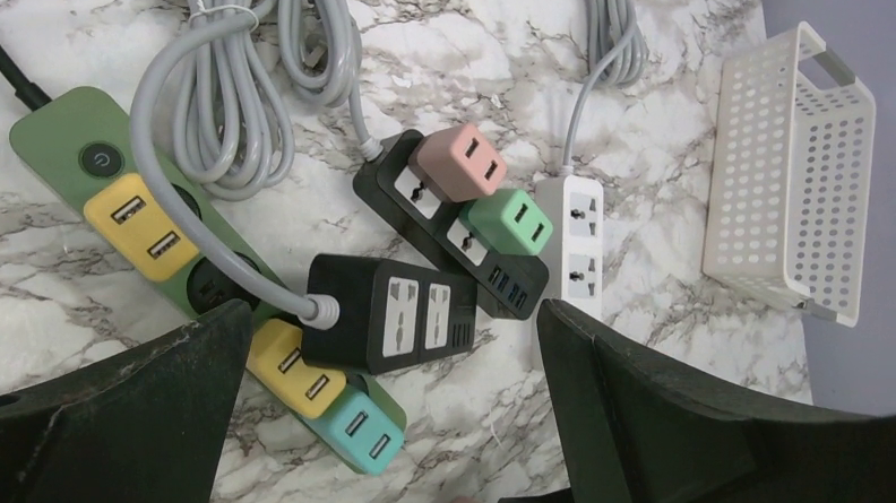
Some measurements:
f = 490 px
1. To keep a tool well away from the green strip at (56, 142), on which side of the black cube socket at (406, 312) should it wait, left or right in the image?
right
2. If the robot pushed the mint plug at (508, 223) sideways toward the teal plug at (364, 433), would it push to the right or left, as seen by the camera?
left
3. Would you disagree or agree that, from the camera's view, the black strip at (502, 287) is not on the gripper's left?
agree
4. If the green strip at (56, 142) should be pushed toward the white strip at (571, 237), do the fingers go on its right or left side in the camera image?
left
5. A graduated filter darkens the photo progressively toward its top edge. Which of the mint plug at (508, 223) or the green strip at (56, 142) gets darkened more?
the green strip
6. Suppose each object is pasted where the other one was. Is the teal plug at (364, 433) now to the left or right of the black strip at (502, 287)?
right
